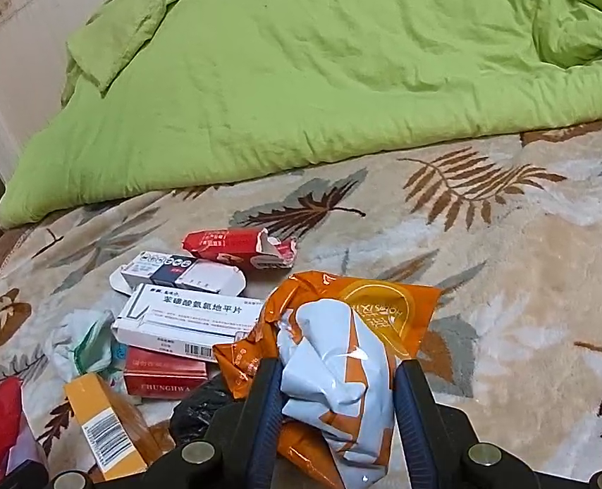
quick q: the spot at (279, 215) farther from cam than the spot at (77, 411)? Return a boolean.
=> True
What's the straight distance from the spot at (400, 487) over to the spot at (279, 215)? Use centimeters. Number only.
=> 31.0
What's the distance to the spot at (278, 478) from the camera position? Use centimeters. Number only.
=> 20.3
